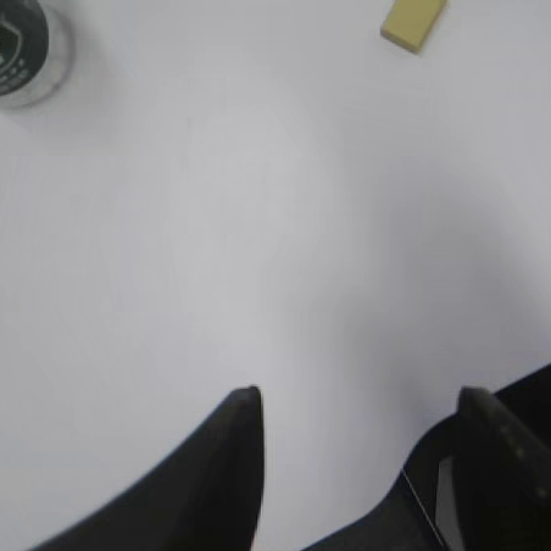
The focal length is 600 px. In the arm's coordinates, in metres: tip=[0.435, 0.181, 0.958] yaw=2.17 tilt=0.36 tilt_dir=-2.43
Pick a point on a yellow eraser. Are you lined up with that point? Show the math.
Yellow eraser: at (415, 23)
Going straight down, the gripper lands at: (365, 337)
Gap right in the image ≈ 0.022 m
Gap up in the image ≈ 0.155 m
Image right, in the arm's axes = (cos(yaw), sin(yaw)) = (cos(2.17), sin(2.17)) = (-0.564, 0.826)
Image up, in the arm's axes = (-sin(yaw), cos(yaw)) = (-0.826, -0.564)
Move = gap right × image right + gap up × image up = 0.022 × (-0.564, 0.826) + 0.155 × (-0.826, -0.564) = (-0.140, -0.069) m
Goal = tip + move = (0.435, 0.181) + (-0.140, -0.069) = (0.295, 0.112) m
Distance to move = √((-0.140)² + (-0.069)²) = 0.156 m
Lined up (within 0.02 m)? 0.156 ≥ 0.02, so no
